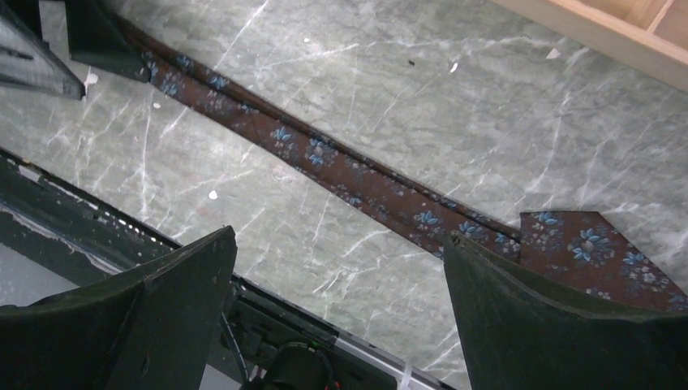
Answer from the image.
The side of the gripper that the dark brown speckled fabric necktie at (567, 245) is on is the right.
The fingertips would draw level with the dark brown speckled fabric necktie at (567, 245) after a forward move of 7.7cm.
